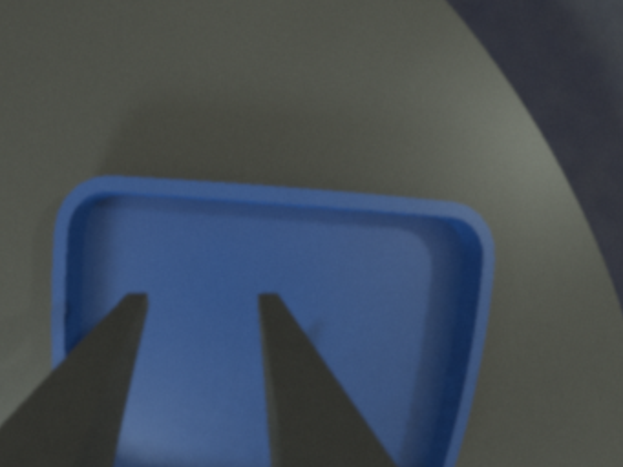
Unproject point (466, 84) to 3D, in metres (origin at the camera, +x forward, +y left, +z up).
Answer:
(0.227, -0.096, 0.086)

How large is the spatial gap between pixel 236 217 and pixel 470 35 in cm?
18.2

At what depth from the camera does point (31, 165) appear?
19.1cm

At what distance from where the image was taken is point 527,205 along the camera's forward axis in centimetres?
23.5

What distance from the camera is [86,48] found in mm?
194

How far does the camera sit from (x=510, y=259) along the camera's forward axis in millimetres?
234

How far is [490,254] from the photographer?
0.670 feet

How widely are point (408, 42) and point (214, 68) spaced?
0.370 feet

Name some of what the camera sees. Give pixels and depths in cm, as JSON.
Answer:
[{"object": "tray", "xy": [203, 342], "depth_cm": 20.6}]

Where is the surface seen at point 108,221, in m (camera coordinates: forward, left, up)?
(0.197, 0.104, 0.006)

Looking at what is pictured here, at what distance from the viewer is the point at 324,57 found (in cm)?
21.4

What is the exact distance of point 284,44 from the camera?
0.211 m

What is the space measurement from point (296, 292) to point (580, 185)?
0.612 metres

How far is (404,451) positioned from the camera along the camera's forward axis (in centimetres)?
22.5

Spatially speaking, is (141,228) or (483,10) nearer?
(141,228)

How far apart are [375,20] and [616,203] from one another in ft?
1.824
